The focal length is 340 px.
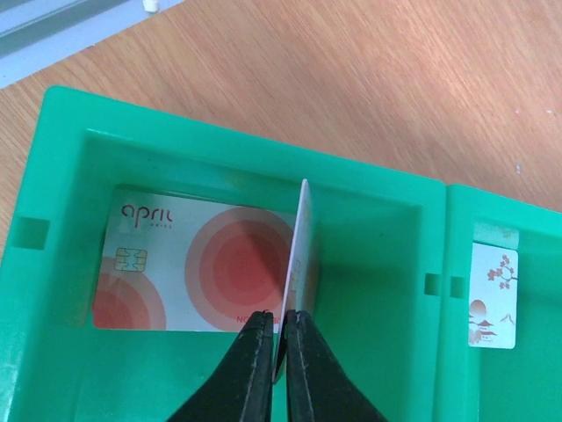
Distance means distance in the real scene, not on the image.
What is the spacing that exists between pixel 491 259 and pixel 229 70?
0.174m

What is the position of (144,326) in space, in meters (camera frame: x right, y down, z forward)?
(-0.053, 0.046, 0.135)

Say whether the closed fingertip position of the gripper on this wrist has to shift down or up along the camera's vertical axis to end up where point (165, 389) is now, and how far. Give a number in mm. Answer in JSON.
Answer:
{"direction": "down", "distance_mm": 46}

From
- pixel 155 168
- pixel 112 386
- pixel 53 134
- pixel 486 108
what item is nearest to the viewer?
pixel 53 134

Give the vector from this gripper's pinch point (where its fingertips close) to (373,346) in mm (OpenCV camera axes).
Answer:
(34, 16, 28)

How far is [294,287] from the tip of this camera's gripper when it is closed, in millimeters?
13

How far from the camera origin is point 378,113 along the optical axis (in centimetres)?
20.6

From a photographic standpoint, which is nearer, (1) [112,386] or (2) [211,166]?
(2) [211,166]

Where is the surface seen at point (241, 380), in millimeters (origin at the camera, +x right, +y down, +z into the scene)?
(-6, 30, 60)

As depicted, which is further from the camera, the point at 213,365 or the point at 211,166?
the point at 213,365

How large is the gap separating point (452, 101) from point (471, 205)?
140 millimetres

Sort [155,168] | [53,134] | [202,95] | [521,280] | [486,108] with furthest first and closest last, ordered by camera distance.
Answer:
[486,108], [521,280], [202,95], [155,168], [53,134]

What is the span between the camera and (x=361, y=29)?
8.22 inches

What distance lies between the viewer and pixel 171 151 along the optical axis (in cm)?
8.9

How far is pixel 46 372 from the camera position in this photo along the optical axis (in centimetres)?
8.6

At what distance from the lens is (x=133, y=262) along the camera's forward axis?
5.29 inches

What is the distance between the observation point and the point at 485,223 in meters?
0.127

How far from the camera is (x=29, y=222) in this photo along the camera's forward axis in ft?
0.251

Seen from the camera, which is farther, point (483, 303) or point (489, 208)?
point (483, 303)

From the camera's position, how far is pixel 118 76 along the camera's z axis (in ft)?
0.520

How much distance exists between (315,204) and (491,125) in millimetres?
187

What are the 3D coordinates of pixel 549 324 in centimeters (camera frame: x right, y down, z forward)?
(14.3, 6.1, 17.9)

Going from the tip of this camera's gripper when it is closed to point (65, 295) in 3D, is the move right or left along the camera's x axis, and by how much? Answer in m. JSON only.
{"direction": "left", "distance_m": 0.057}

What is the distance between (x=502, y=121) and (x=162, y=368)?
265 millimetres

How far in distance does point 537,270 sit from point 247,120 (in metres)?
0.178

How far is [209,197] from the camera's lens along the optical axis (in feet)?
0.465
